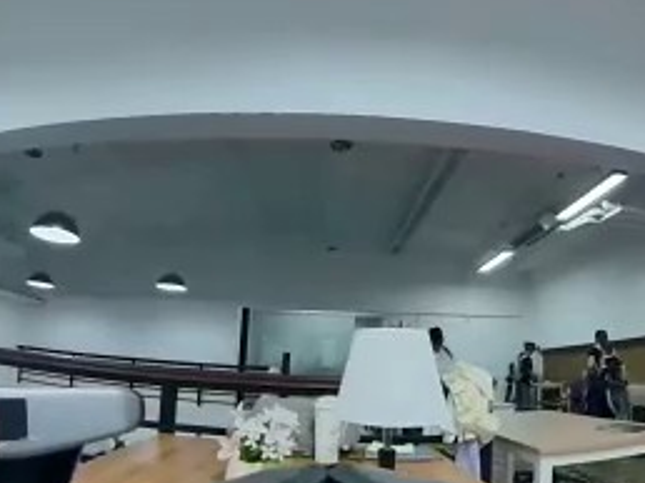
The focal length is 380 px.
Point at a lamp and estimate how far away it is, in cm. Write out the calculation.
Position in the image: (388, 381)
Edge pixels: (395, 329), (395, 426)
Span in the image = 426 - 329 = 97 px
Actual span ≈ 16.2 cm
Depth = focal length * actual span / span in the image = 380 * 16.2 / 97 = 63.5 cm
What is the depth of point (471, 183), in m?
4.38
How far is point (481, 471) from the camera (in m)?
1.29
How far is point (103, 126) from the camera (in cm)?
160.1
